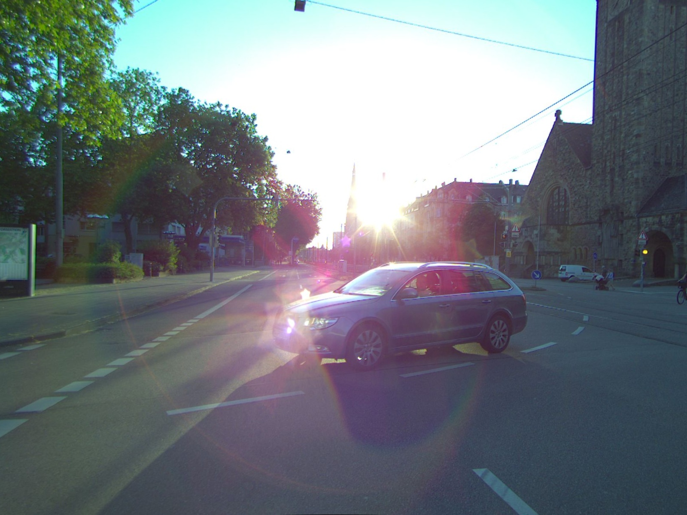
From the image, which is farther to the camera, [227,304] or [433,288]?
[227,304]

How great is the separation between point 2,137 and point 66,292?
4383 centimetres

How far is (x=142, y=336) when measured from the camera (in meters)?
8.53

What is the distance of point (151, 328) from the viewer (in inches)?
362

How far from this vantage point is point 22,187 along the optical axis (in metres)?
47.9

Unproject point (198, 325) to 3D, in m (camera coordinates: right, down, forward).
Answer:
(-3.41, 1.54, 9.86)

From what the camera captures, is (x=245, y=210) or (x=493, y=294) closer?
(x=493, y=294)

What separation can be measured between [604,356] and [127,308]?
39.1 ft

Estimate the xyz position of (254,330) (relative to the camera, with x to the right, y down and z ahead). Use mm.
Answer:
(-1897, 1499, 8939)

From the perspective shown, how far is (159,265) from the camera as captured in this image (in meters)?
31.4

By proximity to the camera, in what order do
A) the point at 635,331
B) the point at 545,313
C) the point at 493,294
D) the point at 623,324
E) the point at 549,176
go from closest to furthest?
1. the point at 493,294
2. the point at 635,331
3. the point at 623,324
4. the point at 545,313
5. the point at 549,176

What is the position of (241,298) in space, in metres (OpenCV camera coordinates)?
(-4.06, 1.56, 16.81)

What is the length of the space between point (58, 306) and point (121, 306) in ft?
5.17

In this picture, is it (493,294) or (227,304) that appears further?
(227,304)

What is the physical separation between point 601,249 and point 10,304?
5334 cm

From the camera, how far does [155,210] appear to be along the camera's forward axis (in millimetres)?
47055

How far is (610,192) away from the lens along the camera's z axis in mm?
48027

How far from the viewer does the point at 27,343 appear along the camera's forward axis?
7536 millimetres

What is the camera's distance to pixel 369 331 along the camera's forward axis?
5911mm

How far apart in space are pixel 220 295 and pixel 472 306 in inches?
513

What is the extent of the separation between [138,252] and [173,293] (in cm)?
1507

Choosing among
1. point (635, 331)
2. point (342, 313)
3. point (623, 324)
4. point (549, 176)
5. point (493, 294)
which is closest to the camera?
point (342, 313)

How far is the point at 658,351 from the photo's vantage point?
7678 mm
